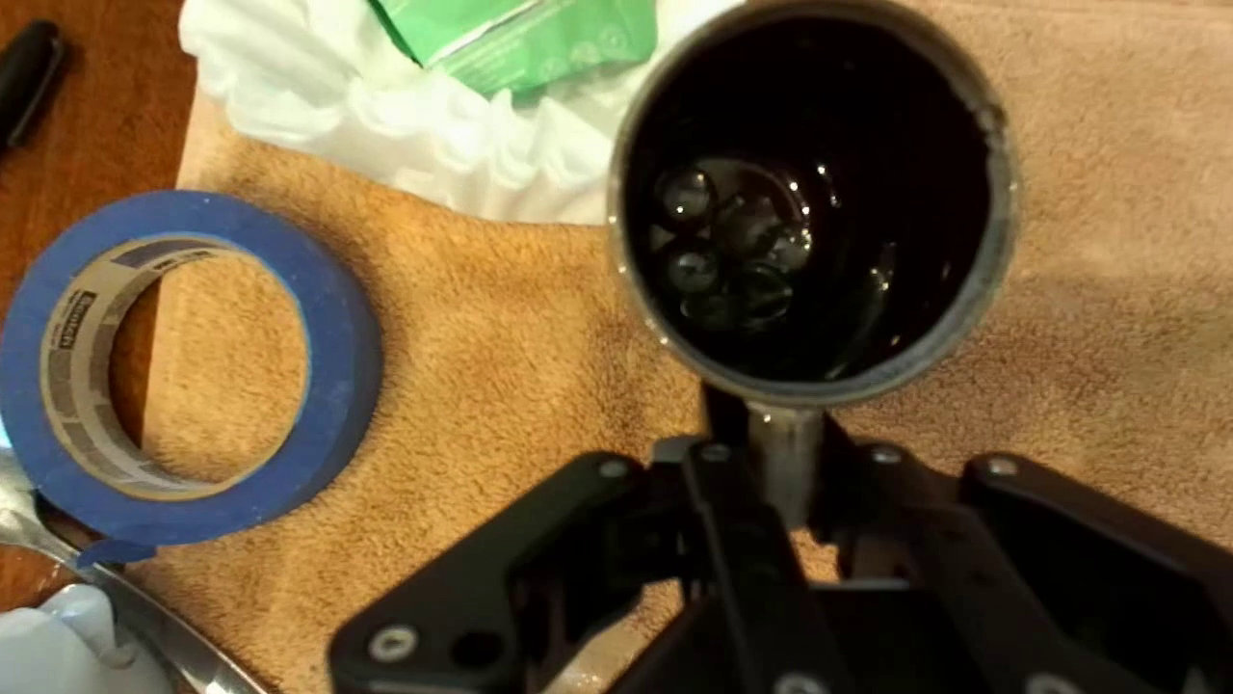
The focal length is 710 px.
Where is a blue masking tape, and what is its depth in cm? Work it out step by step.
Position in the image: (173, 227)
Opposite edges: (121, 200), (251, 525)
Size in the image = √((251 - 121)² + (525 - 200)²) = 350 px
Actual size ≈ 10.7 cm
Distance = focal length · actual size / size in the image = 710 · 10.7 / 350 = 21.7 cm
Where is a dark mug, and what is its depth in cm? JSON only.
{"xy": [768, 109], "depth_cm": 14.1}
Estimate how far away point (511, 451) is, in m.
0.242
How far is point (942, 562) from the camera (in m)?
0.091
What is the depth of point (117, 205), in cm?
21.6
